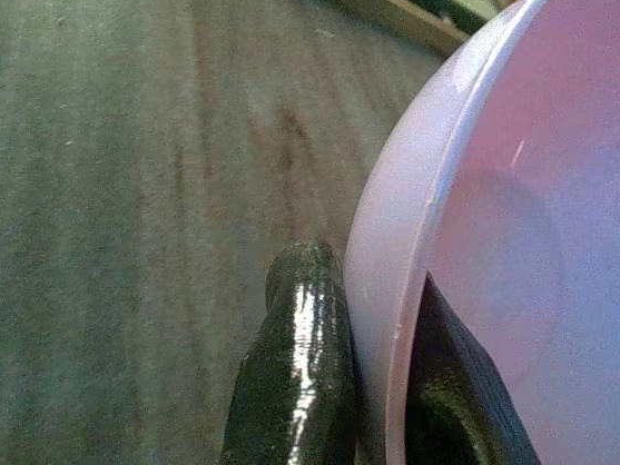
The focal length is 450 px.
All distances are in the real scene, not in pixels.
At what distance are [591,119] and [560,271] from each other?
44mm

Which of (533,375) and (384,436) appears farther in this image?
(533,375)

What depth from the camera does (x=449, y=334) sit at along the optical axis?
6.4cm

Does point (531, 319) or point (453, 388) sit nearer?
point (453, 388)

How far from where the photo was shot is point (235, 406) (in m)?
0.061

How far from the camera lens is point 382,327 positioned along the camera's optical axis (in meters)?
0.063

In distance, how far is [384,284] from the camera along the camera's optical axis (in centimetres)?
6.4

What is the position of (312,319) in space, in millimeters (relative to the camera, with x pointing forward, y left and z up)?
(67, 0, -13)

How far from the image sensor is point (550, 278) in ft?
0.429

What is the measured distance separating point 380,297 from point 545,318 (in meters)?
0.092

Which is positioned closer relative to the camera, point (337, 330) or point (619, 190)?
point (337, 330)

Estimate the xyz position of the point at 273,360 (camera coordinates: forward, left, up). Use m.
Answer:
(0.062, 0.005, -0.018)

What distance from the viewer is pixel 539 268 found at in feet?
0.423

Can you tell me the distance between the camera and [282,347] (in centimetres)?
6.3

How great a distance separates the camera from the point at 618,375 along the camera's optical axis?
0.138m

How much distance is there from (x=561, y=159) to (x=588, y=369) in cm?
6.6

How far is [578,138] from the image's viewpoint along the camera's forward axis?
12.2 cm

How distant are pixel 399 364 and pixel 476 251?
0.230 feet

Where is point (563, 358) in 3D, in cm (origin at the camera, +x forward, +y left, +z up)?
(13.4, -7.7, -3.8)

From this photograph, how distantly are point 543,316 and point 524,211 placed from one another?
0.107ft
